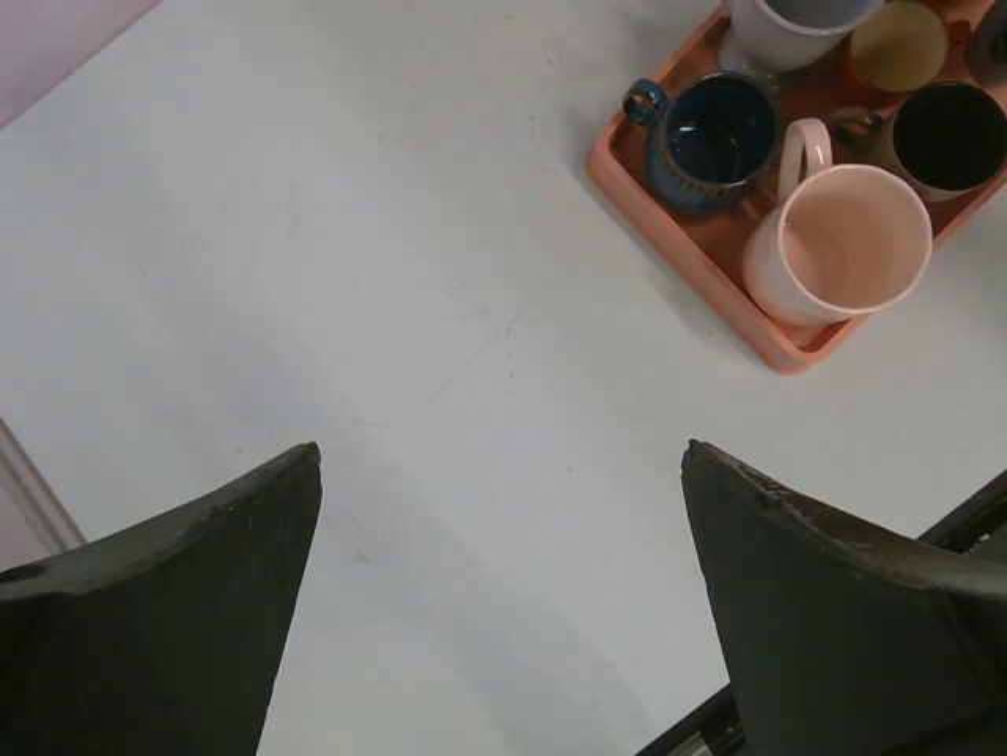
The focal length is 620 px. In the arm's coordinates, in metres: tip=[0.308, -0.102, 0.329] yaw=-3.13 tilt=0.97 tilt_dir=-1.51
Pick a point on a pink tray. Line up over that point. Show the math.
Pink tray: pixel (700, 244)
Going straight down, the gripper lands at: (540, 440)
Offset right in the picture: about 0.120 m
Offset up in the picture: about 0.142 m
Picture right, in the arm's axes = (cos(yaw), sin(yaw)) = (cos(-3.13), sin(-3.13)) = (-1.000, -0.012)
Picture up, in the arm's axes = (-sin(yaw), cos(yaw)) = (0.012, -1.000)
Move = offset right * picture right + offset up * picture up = 0.120 * (-1.000, -0.012) + 0.142 * (0.012, -1.000) = (-0.118, -0.143) m
Target = tip + move = (0.308, -0.102) + (-0.118, -0.143) = (0.190, -0.245) m
Length of the move = sqrt((-0.118)^2 + (-0.143)^2) = 0.185 m
Already lined up (within 0.02 m)? 0.185 >= 0.02, so no
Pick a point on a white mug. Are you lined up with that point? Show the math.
White mug: pixel (844, 244)
Going straight down, the gripper lands at: (540, 440)
Offset right in the picture: about 0.213 m
Offset up in the picture: about 0.133 m
Picture right, in the arm's axes = (cos(yaw), sin(yaw)) = (cos(-3.13), sin(-3.13)) = (-1.000, -0.012)
Picture up, in the arm's axes = (-sin(yaw), cos(yaw)) = (0.012, -1.000)
Move = offset right * picture right + offset up * picture up = 0.213 * (-1.000, -0.012) + 0.133 * (0.012, -1.000) = (-0.211, -0.136) m
Target = tip + move = (0.308, -0.102) + (-0.211, -0.136) = (0.097, -0.238) m
Length of the move = sqrt((-0.211)^2 + (-0.136)^2) = 0.251 m
Lined up (within 0.02 m)? 0.251 >= 0.02, so no
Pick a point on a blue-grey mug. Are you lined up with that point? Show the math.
Blue-grey mug: pixel (715, 137)
Going straight down, the gripper lands at: (540, 440)
Offset right in the picture: about 0.128 m
Offset up in the picture: about 0.214 m
Picture right, in the arm's axes = (cos(yaw), sin(yaw)) = (cos(-3.13), sin(-3.13)) = (-1.000, -0.012)
Picture up, in the arm's axes = (-sin(yaw), cos(yaw)) = (0.012, -1.000)
Move = offset right * picture right + offset up * picture up = 0.128 * (-1.000, -0.012) + 0.214 * (0.012, -1.000) = (-0.125, -0.216) m
Target = tip + move = (0.308, -0.102) + (-0.125, -0.216) = (0.183, -0.318) m
Length of the move = sqrt((-0.125)^2 + (-0.216)^2) = 0.250 m
Lined up (within 0.02 m)? 0.250 >= 0.02, so no
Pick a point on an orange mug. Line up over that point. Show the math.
Orange mug: pixel (897, 54)
Going straight down, the gripper lands at: (540, 440)
Offset right in the picture: about 0.241 m
Offset up in the picture: about 0.251 m
Picture right, in the arm's axes = (cos(yaw), sin(yaw)) = (cos(-3.13), sin(-3.13)) = (-1.000, -0.012)
Picture up, in the arm's axes = (-sin(yaw), cos(yaw)) = (0.012, -1.000)
Move = offset right * picture right + offset up * picture up = 0.241 * (-1.000, -0.012) + 0.251 * (0.012, -1.000) = (-0.238, -0.254) m
Target = tip + move = (0.308, -0.102) + (-0.238, -0.254) = (0.070, -0.356) m
Length of the move = sqrt((-0.238)^2 + (-0.254)^2) = 0.348 m
Already lined up (within 0.02 m)? 0.348 >= 0.02, so no
